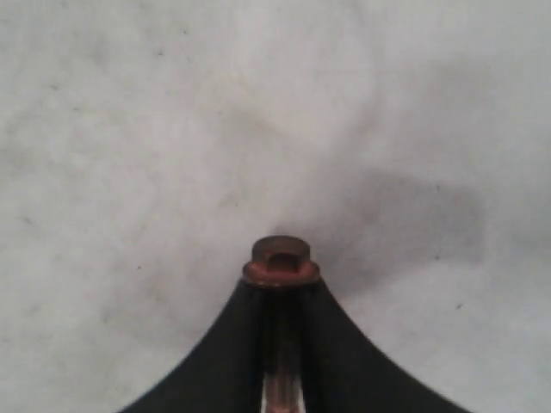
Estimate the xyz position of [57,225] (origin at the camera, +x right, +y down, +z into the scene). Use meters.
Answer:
(-0.059, 0.010, 0.115)

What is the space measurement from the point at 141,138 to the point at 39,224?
36 millimetres

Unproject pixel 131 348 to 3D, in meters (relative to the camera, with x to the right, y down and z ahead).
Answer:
(-0.041, 0.045, 0.121)

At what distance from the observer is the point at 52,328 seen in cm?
11.8

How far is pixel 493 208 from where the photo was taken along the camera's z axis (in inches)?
4.91

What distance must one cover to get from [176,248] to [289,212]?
0.108 feet

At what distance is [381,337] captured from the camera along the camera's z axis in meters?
0.127

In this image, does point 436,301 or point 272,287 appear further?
point 436,301

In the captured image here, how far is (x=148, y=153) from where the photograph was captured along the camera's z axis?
0.374ft

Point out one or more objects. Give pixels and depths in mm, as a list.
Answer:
- rusty bolt (281, 256): 108 mm

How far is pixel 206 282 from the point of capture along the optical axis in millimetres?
120

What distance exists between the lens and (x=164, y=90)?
0.368 feet

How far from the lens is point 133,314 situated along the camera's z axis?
0.393ft

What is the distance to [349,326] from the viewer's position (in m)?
0.088

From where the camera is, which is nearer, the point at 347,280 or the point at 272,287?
the point at 272,287

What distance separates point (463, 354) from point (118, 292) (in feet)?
0.340

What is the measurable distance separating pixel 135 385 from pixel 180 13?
10.3cm
